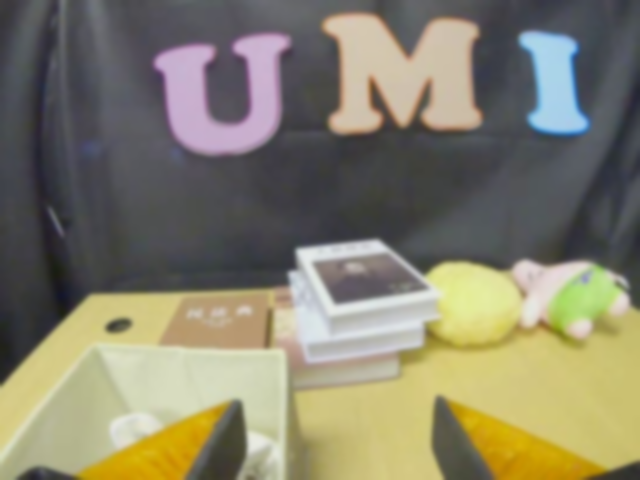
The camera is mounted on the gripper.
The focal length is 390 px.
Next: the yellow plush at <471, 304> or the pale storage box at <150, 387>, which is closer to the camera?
the pale storage box
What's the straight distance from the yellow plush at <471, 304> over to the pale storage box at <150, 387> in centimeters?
44.5 cm
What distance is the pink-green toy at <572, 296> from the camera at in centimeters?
53.2 cm
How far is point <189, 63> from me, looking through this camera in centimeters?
77.7 cm
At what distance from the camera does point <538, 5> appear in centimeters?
69.5 cm
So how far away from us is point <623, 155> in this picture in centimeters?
81.6 cm
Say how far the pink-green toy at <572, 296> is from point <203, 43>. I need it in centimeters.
95.2 cm
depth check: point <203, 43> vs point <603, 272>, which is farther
point <203, 43>
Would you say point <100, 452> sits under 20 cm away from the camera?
no
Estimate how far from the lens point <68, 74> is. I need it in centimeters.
75.1 cm
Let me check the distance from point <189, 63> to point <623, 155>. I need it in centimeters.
115.6 cm
